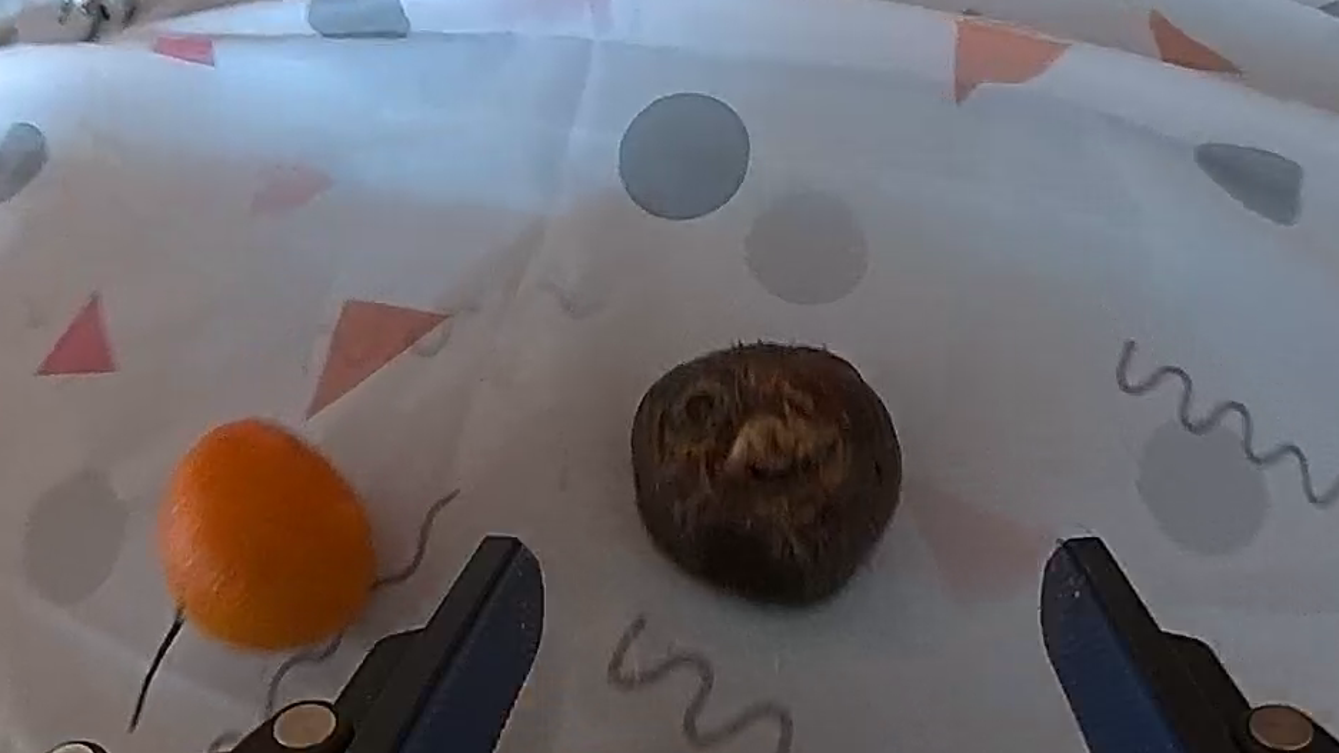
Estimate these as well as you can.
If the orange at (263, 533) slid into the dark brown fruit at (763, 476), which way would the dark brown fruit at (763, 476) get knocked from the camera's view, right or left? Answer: right
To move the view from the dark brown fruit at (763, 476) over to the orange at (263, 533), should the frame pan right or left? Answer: left
